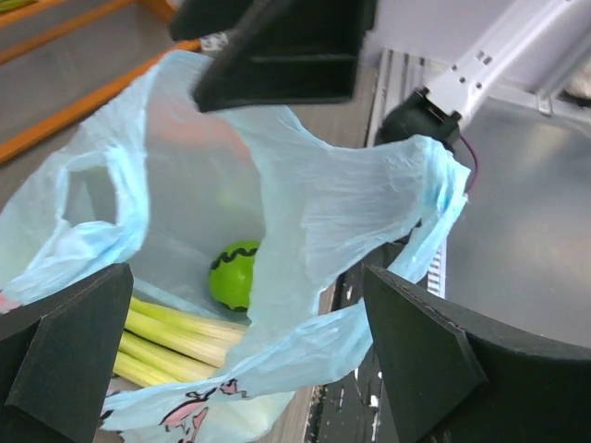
### Sideways distance, fingertips to the green fruit located at x=235, y=273?
Left 14 millimeters.

### How far past the fingertips, in the pointing direction, is the green fruit located at x=235, y=273?
144 millimeters.

